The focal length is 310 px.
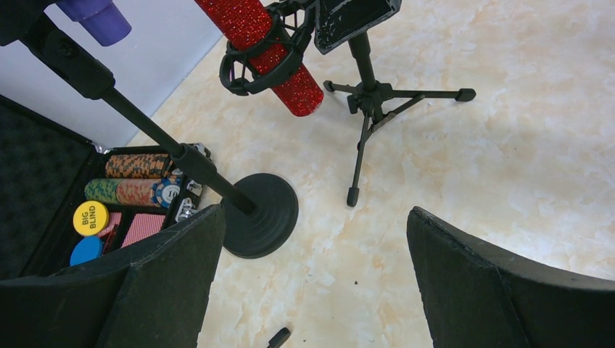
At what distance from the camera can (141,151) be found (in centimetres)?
48.6

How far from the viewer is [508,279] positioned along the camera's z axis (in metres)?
0.071

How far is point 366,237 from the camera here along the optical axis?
335mm

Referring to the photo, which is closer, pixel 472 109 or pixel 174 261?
pixel 174 261

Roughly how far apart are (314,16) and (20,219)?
491 mm

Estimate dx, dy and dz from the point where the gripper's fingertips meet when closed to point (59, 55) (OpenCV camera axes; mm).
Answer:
(-146, -88, 29)

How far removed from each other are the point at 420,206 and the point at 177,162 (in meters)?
0.244

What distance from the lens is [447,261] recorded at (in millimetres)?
103

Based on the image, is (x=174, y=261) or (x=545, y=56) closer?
(x=174, y=261)

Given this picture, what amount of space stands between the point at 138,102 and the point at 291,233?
43.6cm

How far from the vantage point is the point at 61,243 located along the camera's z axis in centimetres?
44.7

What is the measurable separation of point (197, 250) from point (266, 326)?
0.246 meters

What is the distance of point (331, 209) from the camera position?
1.199ft

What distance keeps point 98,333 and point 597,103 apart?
439 mm

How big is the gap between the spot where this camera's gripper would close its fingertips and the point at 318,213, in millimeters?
221

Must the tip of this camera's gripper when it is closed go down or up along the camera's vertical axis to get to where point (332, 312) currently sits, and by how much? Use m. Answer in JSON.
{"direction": "down", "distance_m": 0.118}

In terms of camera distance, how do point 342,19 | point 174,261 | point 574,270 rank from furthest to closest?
1. point 574,270
2. point 342,19
3. point 174,261

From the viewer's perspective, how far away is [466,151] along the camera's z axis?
1.127 ft

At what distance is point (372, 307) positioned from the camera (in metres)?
0.300

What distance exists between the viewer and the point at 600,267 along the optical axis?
0.256 meters

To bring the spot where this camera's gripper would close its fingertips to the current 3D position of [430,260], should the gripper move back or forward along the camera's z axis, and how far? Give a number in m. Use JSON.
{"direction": "back", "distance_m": 0.031}

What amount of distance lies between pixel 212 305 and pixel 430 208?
0.265 meters

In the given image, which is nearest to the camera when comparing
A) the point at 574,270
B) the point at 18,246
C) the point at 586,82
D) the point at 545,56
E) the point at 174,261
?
the point at 174,261

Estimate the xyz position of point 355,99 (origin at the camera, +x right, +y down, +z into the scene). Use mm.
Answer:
(48, -84, 353)

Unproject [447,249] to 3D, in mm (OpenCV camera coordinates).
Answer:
(44, 25, 102)

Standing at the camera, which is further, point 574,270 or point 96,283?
point 574,270

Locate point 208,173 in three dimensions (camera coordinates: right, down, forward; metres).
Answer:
(-0.098, 0.000, 0.296)
